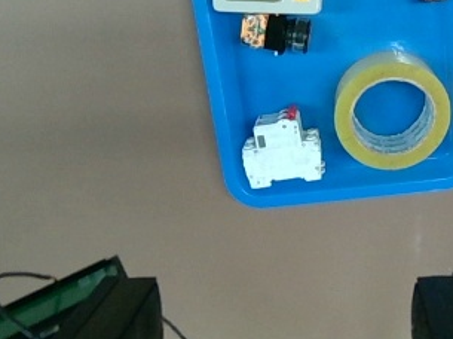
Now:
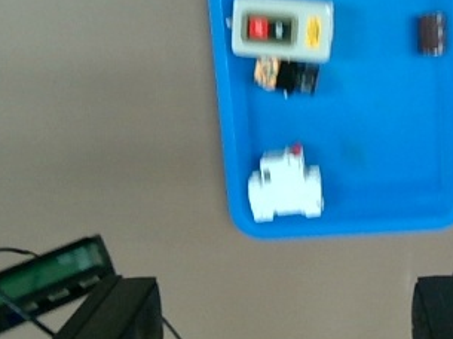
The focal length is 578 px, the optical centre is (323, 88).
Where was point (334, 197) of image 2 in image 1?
[335, 160]
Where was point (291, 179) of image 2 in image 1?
[288, 144]
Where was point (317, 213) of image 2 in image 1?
[317, 177]
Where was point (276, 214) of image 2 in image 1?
[274, 181]
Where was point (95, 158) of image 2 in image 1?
[79, 130]
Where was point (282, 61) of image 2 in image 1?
[270, 17]
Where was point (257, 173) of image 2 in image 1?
[251, 139]
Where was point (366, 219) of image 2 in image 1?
[369, 181]
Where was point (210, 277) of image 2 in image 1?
[210, 247]
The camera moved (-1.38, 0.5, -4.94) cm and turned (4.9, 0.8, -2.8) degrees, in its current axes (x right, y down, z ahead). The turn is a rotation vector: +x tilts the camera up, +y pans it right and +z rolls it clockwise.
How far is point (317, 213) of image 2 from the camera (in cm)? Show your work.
Same point in image 1: (317, 177)
Lens distortion: small
Without the rotation = (317, 177) rotated by (-4.9, -0.8, 2.8) degrees = (303, 228)
Parallax in y = 228 − 213 = 15 px
Pixels from centre = 228 − 88 = 140 px
Depth = (focal length × move down − pixels from centre × move ahead) ÷ parallax = (578 × 0.5 − 140 × (-4.94)) ÷ 15 = (289 − (-691.6)) ÷ 15 = 980.6 ÷ 15 = 65.4 cm
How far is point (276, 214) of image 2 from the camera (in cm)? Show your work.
Same point in image 1: (274, 181)
Lens distortion: small
Without the rotation = (274, 181) rotated by (-4.9, -0.8, 2.8) degrees = (259, 230)
Parallax in x = 259 − 276 = -17 px
Pixels from centre = 259 − 323 = -64 px
Depth = (focal length × move right − pixels from centre × move ahead) ÷ parallax = (578 × (-1.38) − (-64) × (-4.94)) ÷ (-17) = (-797.64 − 316.16) ÷ (-17) = -1113.8 ÷ (-17) = 65.5 cm
